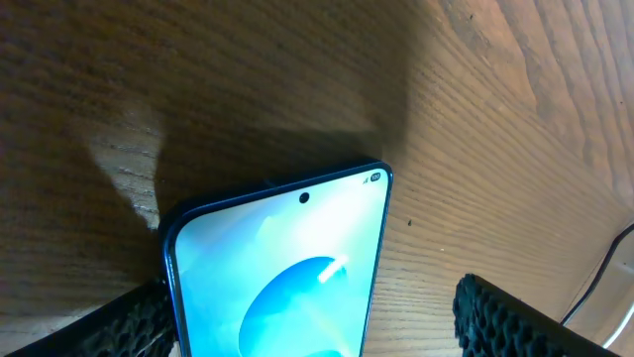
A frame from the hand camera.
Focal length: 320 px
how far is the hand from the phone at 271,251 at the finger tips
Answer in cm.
about 2 cm
